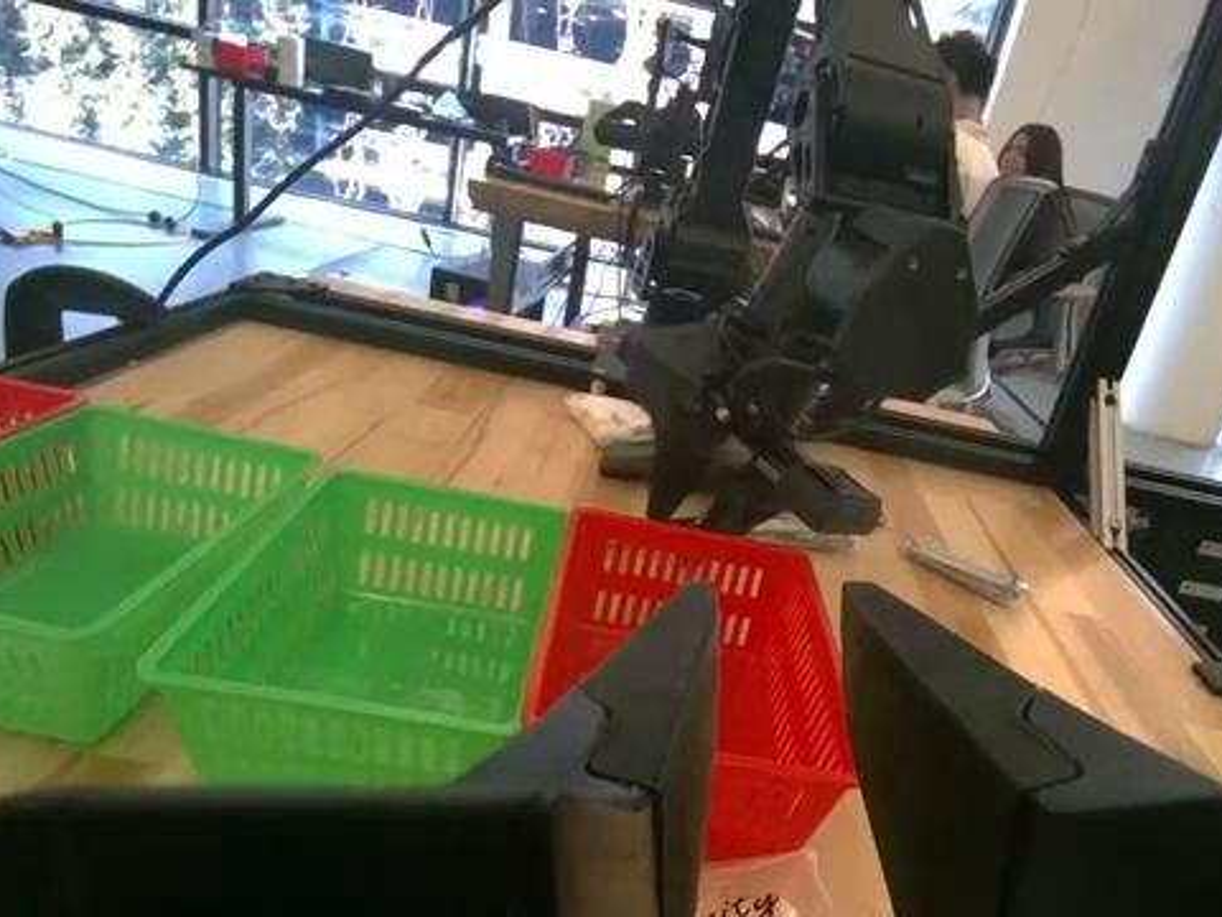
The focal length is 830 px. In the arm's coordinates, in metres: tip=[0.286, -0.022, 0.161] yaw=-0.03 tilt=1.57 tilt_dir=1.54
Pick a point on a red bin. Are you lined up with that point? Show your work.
Red bin: at (635, 559)
Going straight down, the gripper lands: below the image
Offset right in the image ≈ -0.024 m
Offset up in the image ≈ 0.251 m
Image right, in the arm's axes = (cos(yaw), sin(yaw)) = (cos(-0.03), sin(-0.03)) = (1.000, -0.030)
Image up, in the arm's axes = (-sin(yaw), cos(yaw)) = (0.030, 1.000)
Move = offset right * image right + offset up * image up = -0.024 * (1.000, -0.030) + 0.251 * (0.030, 1.000) = (-0.016, 0.252) m
Target = tip + move = (0.286, -0.022) + (-0.016, 0.252) = (0.270, 0.230) m
Length of the move = sqrt((-0.016)^2 + 0.252^2) = 0.253 m
Lined up (within 0.02 m)? 0.253 >= 0.02, so no
